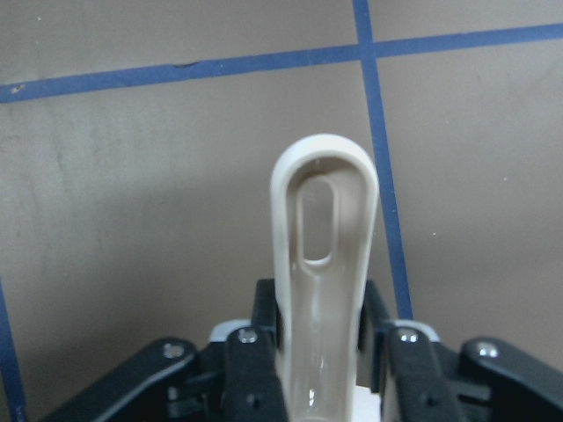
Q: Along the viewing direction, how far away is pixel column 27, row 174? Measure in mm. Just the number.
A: 227
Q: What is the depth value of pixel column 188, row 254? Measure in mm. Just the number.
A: 237
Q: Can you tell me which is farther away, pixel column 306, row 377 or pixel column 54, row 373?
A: pixel column 54, row 373
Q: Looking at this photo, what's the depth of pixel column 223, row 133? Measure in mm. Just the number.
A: 239
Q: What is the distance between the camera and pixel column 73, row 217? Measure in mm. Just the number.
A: 229
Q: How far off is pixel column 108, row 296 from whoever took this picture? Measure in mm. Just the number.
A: 231
